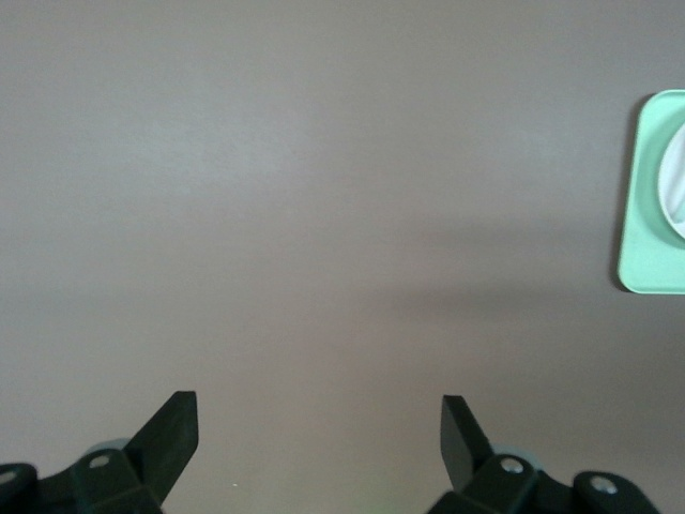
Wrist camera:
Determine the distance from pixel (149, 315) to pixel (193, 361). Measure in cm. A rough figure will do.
Roughly 9 centimeters.
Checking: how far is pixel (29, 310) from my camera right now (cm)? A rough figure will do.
It's roughly 59 centimeters from the lens.
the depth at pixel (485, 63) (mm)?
The depth is 524 millimeters.
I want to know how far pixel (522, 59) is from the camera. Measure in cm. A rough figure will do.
I'd say 52 centimeters.
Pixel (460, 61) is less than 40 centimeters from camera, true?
no
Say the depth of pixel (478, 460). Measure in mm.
I'd estimate 113 millimeters.
